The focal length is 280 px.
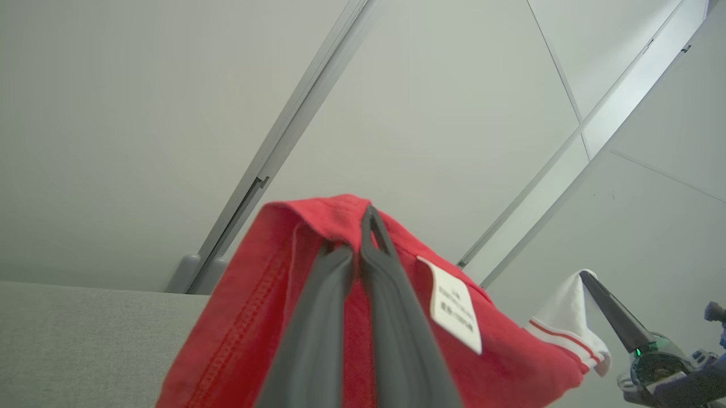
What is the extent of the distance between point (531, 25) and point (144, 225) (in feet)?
3.609

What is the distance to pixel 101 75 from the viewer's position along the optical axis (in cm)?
43.3

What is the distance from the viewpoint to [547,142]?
1074 millimetres

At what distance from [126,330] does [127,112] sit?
0.359 meters

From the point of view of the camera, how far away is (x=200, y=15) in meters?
0.457

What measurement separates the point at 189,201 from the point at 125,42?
309 mm

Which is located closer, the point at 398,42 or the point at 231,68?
the point at 231,68

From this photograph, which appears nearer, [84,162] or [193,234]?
[84,162]

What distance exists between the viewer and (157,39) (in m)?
0.445

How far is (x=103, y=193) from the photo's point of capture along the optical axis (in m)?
0.520

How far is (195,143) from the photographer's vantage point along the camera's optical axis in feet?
1.800

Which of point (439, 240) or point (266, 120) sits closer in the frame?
point (266, 120)

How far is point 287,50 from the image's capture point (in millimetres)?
544

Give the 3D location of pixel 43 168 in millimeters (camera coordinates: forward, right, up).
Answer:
(457, -543, 51)

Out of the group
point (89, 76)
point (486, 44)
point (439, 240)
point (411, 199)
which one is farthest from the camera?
point (439, 240)

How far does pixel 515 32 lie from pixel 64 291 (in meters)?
1.071

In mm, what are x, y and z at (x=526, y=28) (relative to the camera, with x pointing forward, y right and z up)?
(763, 461, 475)

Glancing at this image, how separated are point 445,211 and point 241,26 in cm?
82.8

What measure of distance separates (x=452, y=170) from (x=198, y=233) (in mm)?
758

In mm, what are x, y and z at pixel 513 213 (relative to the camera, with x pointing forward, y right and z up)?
(1172, 642, -66)

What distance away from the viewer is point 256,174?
2.111 ft

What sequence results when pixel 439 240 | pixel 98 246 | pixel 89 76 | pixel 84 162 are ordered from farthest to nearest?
pixel 439 240, pixel 98 246, pixel 84 162, pixel 89 76

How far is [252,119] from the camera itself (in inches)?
22.67
